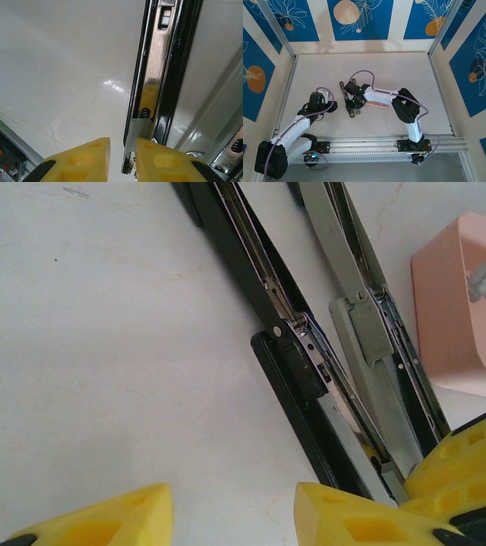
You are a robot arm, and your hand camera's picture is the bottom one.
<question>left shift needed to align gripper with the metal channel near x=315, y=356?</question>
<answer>No</answer>
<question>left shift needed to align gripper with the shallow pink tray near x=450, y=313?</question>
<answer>No</answer>
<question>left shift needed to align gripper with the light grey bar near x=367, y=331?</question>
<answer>No</answer>
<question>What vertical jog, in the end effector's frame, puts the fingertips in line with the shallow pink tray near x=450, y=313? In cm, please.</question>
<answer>Up: 1.8cm</answer>
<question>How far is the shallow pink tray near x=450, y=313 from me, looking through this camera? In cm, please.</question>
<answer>21.7cm</answer>
